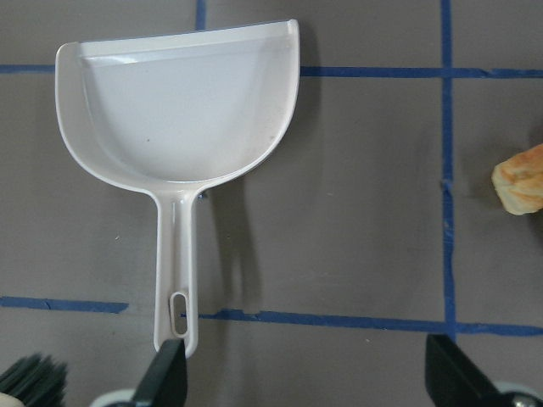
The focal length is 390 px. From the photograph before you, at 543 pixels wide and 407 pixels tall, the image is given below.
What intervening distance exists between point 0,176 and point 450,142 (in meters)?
0.442

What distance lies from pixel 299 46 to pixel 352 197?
0.146 meters

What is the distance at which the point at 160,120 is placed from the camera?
38.5 centimetres

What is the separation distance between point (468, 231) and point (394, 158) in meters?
0.094

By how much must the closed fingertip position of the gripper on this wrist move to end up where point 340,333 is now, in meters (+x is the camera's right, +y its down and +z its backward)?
(0.051, 0.061, -0.203)

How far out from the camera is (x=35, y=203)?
390 millimetres

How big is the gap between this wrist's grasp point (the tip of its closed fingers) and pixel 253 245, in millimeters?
216

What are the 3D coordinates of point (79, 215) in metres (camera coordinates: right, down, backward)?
(-0.190, 0.010, -0.386)

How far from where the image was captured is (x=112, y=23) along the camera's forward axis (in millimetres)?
395

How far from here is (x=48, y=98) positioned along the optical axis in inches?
15.59

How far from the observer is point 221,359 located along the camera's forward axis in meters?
0.367

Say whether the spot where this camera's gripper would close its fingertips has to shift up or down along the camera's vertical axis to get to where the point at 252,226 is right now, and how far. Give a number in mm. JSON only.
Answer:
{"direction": "up", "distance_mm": 37}

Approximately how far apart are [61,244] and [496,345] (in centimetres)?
42.0

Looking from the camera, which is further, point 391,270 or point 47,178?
point 47,178

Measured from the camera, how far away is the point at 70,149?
343 millimetres

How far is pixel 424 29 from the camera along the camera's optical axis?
0.376 m

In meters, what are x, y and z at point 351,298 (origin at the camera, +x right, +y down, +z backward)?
(0.073, 0.087, -0.365)

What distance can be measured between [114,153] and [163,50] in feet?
0.366

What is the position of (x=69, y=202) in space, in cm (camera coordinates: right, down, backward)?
(-20.0, -0.3, -38.8)

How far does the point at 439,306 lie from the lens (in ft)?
1.178

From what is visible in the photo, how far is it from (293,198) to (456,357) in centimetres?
25.7

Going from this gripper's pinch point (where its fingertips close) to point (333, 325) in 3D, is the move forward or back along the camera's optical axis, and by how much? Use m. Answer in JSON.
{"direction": "forward", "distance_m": 0.203}

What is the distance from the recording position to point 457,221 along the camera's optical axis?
363 mm
